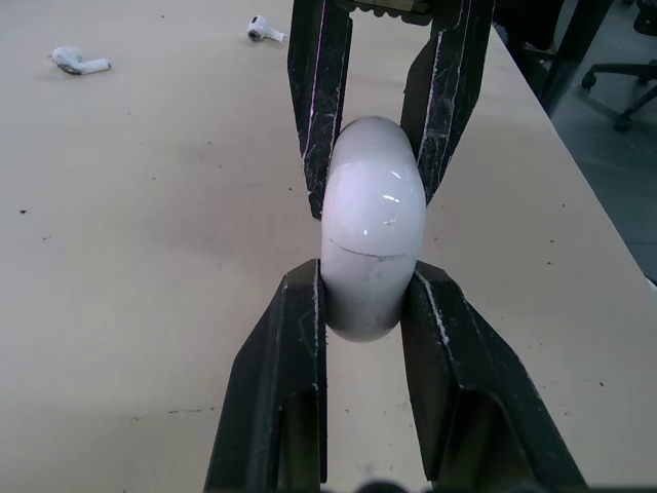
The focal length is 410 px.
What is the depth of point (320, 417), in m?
0.064
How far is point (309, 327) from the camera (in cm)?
6.9
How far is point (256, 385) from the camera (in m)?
0.064
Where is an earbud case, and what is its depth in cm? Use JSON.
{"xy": [372, 247], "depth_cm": 7.2}
